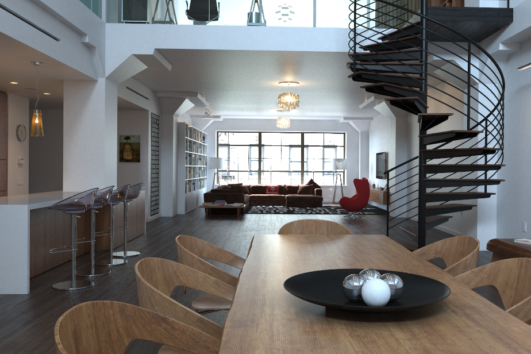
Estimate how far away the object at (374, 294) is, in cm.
175.3
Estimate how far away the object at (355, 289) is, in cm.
183.7
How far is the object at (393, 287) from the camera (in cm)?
183.2
